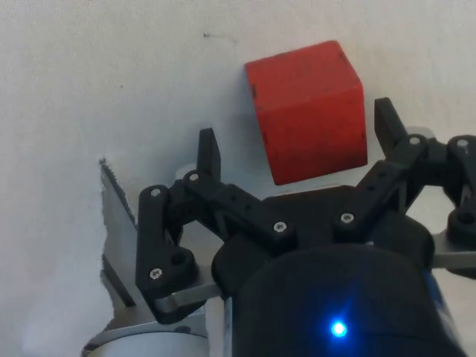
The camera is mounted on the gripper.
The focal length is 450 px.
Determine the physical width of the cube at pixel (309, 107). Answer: Approximately 1.9 inches.
